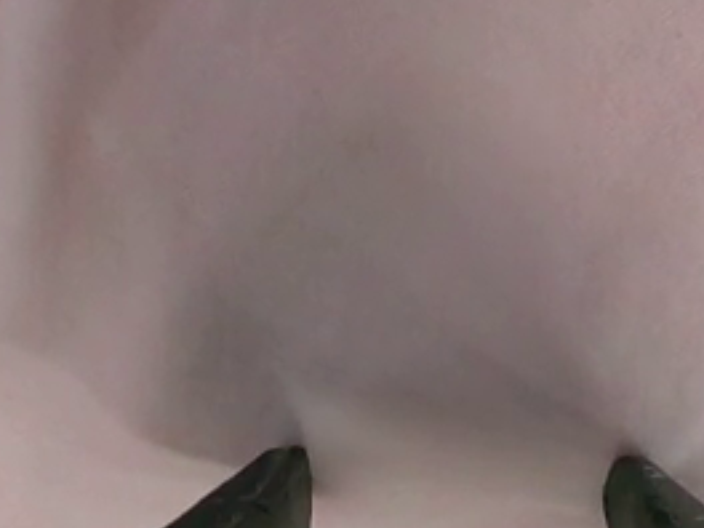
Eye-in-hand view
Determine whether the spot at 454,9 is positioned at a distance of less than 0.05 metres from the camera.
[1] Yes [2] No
[2] No
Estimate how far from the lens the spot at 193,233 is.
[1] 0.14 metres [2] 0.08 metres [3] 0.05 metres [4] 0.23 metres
[1] 0.14 metres
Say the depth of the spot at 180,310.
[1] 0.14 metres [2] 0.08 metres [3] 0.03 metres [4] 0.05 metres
[1] 0.14 metres
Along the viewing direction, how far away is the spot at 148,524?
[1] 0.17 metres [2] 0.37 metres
[1] 0.17 metres
